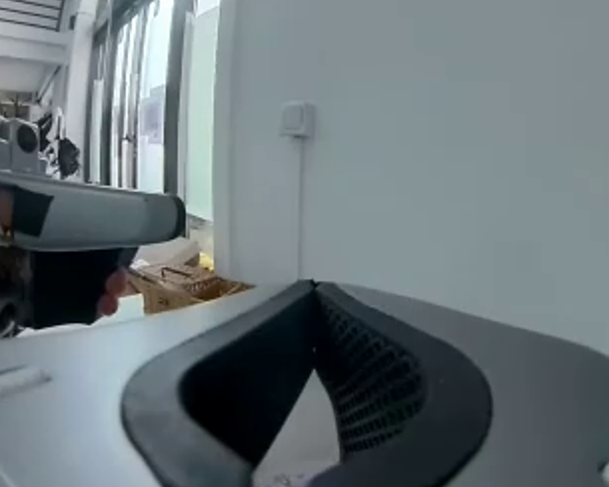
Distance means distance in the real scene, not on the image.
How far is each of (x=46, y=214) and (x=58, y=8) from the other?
613.6 cm

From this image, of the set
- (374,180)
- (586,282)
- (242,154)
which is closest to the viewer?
(586,282)

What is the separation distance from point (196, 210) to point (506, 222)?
1671 mm

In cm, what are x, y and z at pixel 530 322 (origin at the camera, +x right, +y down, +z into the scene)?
(40.2, 17.1, 49.9)

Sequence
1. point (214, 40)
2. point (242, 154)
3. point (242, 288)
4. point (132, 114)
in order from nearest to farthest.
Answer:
1. point (242, 288)
2. point (242, 154)
3. point (214, 40)
4. point (132, 114)

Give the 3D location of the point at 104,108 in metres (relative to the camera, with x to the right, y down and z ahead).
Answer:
(-2.157, -1.266, 2.662)

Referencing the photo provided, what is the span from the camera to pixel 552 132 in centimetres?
38.6

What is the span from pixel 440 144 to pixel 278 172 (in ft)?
1.438

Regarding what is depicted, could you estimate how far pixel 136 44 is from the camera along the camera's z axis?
6.529 ft

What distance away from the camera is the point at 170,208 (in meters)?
0.139

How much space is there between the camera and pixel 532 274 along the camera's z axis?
0.477 meters

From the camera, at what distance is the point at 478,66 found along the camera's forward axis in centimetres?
42.4

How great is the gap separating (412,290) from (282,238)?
1.224 ft

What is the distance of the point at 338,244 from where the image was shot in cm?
73.8

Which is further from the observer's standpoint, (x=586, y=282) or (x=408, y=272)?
(x=408, y=272)

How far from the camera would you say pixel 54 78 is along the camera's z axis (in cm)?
347.9

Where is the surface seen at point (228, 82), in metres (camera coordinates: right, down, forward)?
(-0.249, -0.488, 0.838)

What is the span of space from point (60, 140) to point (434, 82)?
4114mm

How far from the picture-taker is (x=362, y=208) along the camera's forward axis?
26.37 inches

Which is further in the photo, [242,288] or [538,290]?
[242,288]

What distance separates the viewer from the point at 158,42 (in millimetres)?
1794

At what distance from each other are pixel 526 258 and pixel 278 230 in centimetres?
59.9

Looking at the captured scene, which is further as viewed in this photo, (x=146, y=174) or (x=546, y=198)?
(x=146, y=174)
